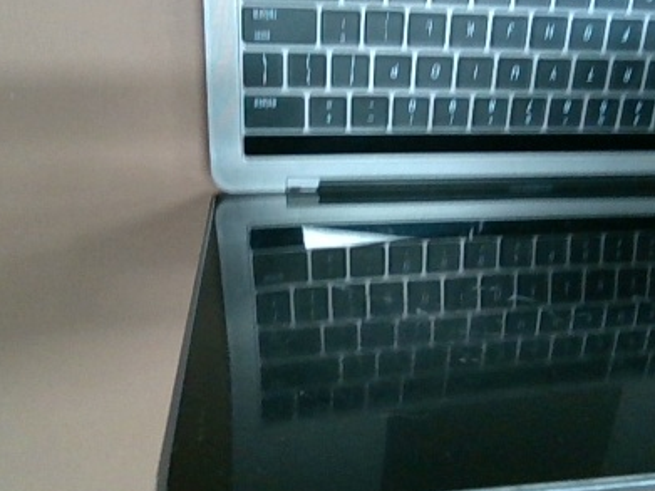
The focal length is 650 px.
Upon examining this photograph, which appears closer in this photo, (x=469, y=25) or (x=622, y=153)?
(x=469, y=25)

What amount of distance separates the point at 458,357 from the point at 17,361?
24.6cm

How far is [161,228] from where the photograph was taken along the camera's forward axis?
307 millimetres

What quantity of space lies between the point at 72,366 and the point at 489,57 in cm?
25.1

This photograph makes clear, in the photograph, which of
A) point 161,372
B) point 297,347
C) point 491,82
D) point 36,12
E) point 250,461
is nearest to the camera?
point 250,461

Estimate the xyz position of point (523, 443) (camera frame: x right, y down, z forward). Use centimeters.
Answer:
(4.0, 4.1, 13.5)

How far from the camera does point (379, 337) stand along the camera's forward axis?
17.6 cm

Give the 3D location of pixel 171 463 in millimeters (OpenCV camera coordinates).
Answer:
(-29, 41, 126)

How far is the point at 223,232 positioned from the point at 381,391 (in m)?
0.122

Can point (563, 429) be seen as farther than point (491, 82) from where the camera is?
No

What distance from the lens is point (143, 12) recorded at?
0.870ft

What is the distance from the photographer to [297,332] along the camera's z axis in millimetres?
178

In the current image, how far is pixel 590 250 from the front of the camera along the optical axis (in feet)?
0.784

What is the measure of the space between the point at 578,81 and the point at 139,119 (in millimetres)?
203

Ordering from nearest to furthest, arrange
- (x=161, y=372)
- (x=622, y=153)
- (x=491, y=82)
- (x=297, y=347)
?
(x=297, y=347) < (x=491, y=82) < (x=622, y=153) < (x=161, y=372)

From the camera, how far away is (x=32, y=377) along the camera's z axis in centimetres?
33.1

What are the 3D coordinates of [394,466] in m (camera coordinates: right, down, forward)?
(0.013, 0.042, 0.127)

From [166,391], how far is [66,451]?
64 mm

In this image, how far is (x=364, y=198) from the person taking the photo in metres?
0.294

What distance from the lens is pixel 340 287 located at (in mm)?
207

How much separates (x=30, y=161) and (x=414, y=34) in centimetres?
17.7

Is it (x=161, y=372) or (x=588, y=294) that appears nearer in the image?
(x=588, y=294)

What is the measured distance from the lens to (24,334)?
1.052 ft
